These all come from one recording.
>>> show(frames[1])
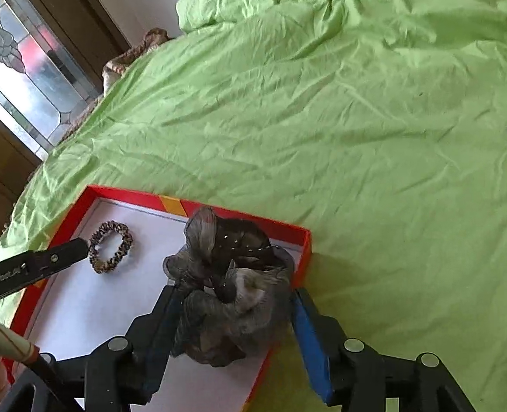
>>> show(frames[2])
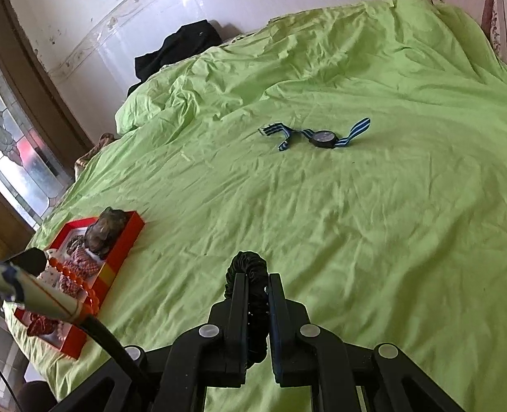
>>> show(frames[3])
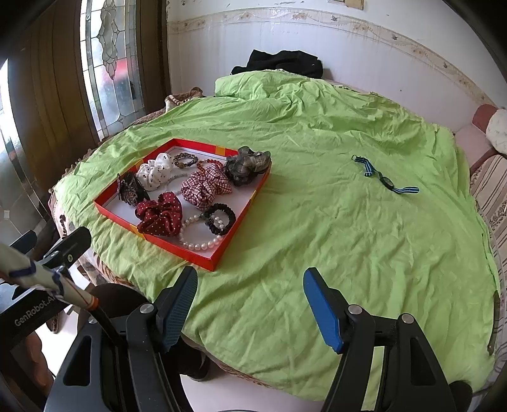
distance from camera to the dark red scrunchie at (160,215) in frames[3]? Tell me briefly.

Somewhere near 251 millimeters.

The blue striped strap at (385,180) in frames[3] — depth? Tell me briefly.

Close to 424 millimeters.

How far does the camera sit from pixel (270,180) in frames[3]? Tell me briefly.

395 millimeters from the camera.

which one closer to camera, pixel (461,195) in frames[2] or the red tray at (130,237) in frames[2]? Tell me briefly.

Going with pixel (461,195) in frames[2].

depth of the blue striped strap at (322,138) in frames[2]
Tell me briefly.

The depth is 384 millimeters.

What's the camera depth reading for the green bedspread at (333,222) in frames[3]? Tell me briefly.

Looks like 324 millimeters.

